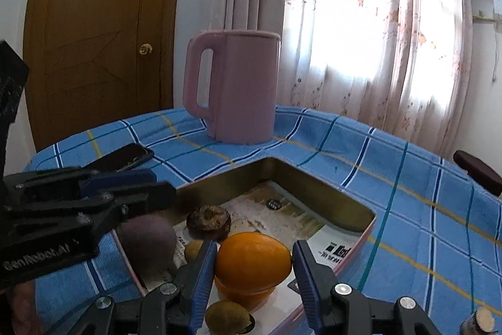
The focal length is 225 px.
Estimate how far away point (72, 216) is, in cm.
7.4
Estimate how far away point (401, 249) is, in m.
0.21
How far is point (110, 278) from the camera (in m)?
0.15
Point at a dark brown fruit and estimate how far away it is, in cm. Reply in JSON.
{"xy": [209, 219], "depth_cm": 20.2}
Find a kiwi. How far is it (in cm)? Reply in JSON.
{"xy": [227, 316], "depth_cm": 12.5}
